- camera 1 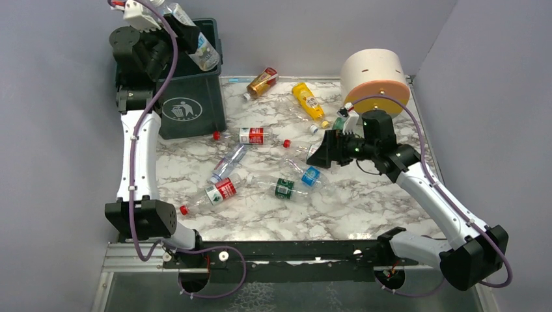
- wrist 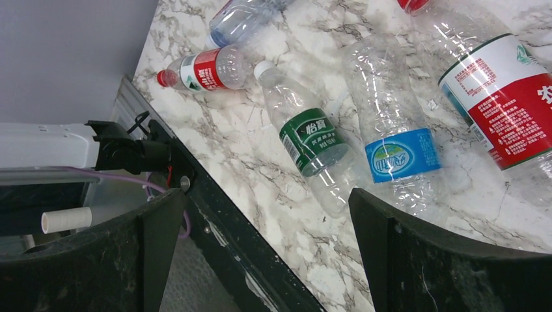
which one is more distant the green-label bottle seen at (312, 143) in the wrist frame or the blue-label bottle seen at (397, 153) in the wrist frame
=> I'd go with the green-label bottle.
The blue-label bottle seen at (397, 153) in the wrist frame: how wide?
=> Something like 40 millimetres.
